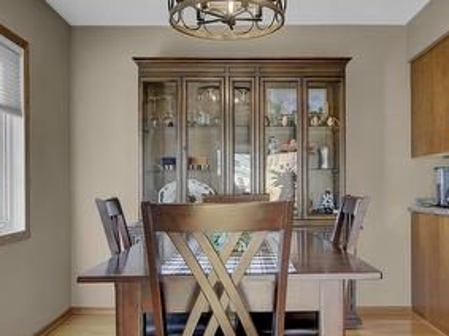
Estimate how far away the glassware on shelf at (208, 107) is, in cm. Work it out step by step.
Edges: (208, 84), (208, 124)
Physical span: about 34.3 cm
Span in pixels = 124 - 84 = 40 px
Focal length: about 480 px
Depth = focal length * physical span / span in pixels = 480 * 34.3 / 40 = 411.6 cm
